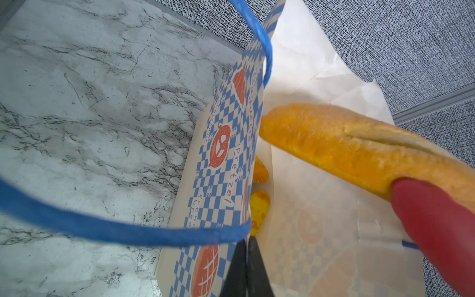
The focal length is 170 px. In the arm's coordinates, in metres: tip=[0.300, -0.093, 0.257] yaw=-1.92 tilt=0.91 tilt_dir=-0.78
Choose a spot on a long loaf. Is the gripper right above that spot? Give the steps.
Long loaf: at (347, 143)
Where the gripper would land: (241, 246)
Offset right in the image: about 0.097 m
Offset up in the image: about 0.072 m
Image right, in the arm's axes = (cos(yaw), sin(yaw)) = (cos(-1.92), sin(-1.92)) = (-0.342, -0.940)
Image up, in the arm's axes = (-sin(yaw), cos(yaw)) = (0.940, -0.342)
Move = offset right * image right + offset up * image up = 0.097 * (-0.342, -0.940) + 0.072 * (0.940, -0.342) = (0.035, -0.116) m
New position = tip + move = (0.300, -0.093) + (0.035, -0.116) = (0.335, -0.209) m
Distance to move = sqrt(0.035^2 + (-0.116)^2) = 0.121 m
Lined up (within 0.02 m)? 0.121 >= 0.02, so no
